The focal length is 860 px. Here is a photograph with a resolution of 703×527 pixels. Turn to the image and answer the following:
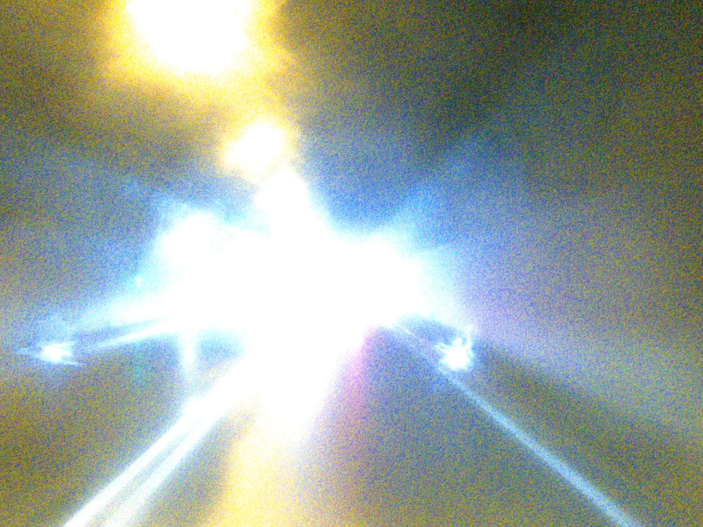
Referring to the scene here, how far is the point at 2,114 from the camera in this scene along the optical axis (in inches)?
640

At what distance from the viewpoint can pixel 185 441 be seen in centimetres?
837

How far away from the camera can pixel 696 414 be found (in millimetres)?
8167

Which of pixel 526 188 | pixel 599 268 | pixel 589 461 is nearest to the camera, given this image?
pixel 589 461

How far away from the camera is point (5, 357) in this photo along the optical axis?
16540 millimetres

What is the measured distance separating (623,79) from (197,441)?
20.6 ft

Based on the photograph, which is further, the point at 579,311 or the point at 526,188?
the point at 526,188

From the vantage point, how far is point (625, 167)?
1064 cm

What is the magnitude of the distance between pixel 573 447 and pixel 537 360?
21.9 feet

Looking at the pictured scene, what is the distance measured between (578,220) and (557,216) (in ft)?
3.78

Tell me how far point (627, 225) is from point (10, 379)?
9.59 meters

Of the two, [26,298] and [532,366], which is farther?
[26,298]

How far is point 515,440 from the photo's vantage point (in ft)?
28.0

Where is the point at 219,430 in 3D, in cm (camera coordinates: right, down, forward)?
(-149, 179, 966)

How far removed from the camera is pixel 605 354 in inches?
439

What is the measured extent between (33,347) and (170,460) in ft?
38.6

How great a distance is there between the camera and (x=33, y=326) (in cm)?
1901

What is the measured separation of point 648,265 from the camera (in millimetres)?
10025

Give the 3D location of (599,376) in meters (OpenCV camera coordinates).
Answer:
(3.20, 1.40, 11.05)

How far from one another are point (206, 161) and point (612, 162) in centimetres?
1640

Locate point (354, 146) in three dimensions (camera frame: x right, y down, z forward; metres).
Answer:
(0.09, -3.26, 25.27)

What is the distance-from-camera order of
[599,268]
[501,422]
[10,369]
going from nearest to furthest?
[501,422]
[599,268]
[10,369]
